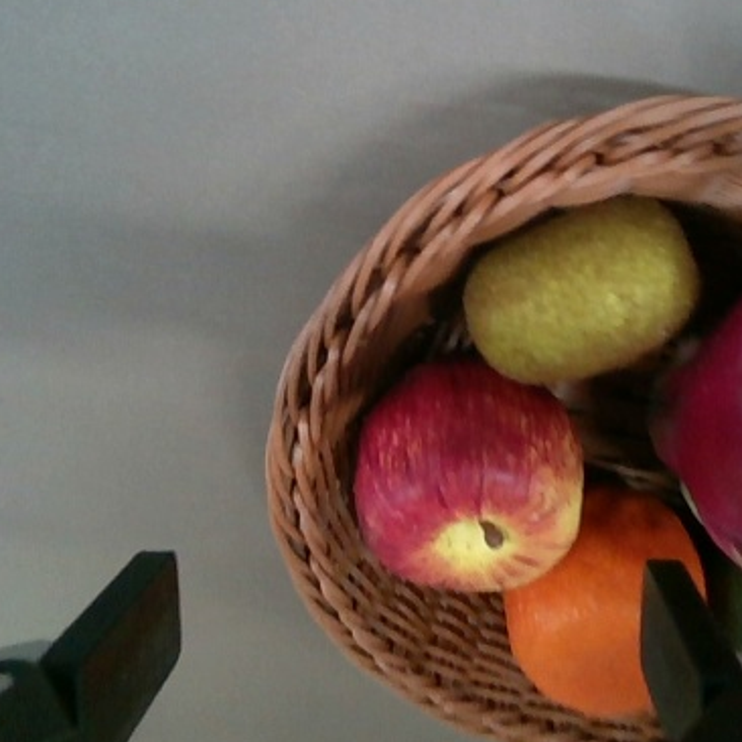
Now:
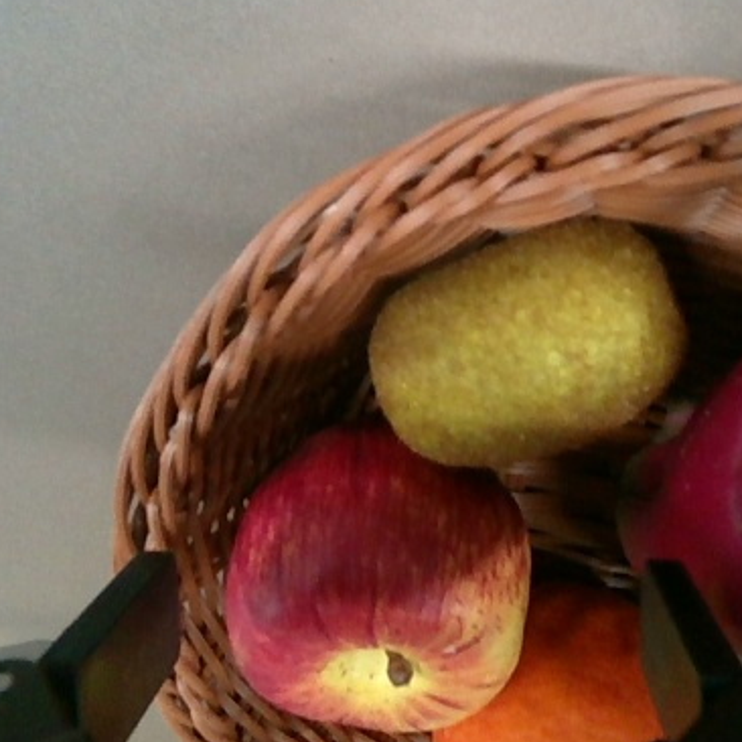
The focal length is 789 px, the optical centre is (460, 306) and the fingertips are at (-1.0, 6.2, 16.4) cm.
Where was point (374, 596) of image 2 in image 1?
[481, 479]
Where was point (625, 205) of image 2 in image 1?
[653, 186]
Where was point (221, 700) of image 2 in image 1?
[340, 579]
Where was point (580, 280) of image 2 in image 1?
[628, 242]
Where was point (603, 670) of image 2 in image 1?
[638, 540]
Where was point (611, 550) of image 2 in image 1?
[633, 456]
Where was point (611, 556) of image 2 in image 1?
[633, 462]
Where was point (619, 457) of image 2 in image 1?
[641, 381]
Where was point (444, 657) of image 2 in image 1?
[530, 524]
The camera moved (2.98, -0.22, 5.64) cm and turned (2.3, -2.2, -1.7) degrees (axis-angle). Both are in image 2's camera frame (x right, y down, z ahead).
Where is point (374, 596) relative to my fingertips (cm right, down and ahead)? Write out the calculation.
In image 1: (481, 479)
Lens distortion: small
Corrected for the turn = (481, 479) rotated by (-2.3, 2.2, 1.7) degrees = (506, 514)
Parallax in x = 506 − 374 = 132 px
Pixels from centre = 506 − 460 = 46 px
Depth = (focal length × move right − pixels from centre × move ahead) / parallax = (789 × 2.98 − 46 × 5.64) / 132 = (2351.22 − 259.44) / 132 = 2091.78 / 132 = 15.8 cm
Right of the camera = (x − centre x) × depth / focal length = (374 − 460) × 15.8 / 789 = -1.7 cm
Down from the camera = (y − centre y) × depth / focal length = (596 − 306) × 15.8 / 789 = 5.8 cm
From the fingertips = (right, down, depth) − fingertips = (-1.7, 5.8, 15.8) − (-1.0, 6.2, 16.4) = (-0.7, -0.4, -0.6) cm
Is that point where the fingertips would close? yes
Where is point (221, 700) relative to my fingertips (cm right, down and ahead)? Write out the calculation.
In image 1: (340, 579)
Lens distortion: small
Corrected for the turn = (340, 579) rotated by (-2.3, 2.2, 1.7) degrees = (361, 610)
Parallax in x = 361 − 221 = 140 px
Pixels from centre = 361 − 460 = -99 px
Depth = (focal length × move right − pixels from centre × move ahead) / parallax = (789 × 2.98 − (-99) × 5.64) / 140 = (2351.22 − (-558.36)) / 140 = 2909.58 / 140 = 20.8 cm
Right of the camera ≈ -6.4 cm
Down from the camera ≈ 10.5 cm
From the fingertips = (right, down, depth) − fingertips = (-6.4, 10.5, 20.8) − (-1.0, 6.2, 16.4) = (-5.4, 4.3, 4.4) cm
Is that point where the fingertips would close? no
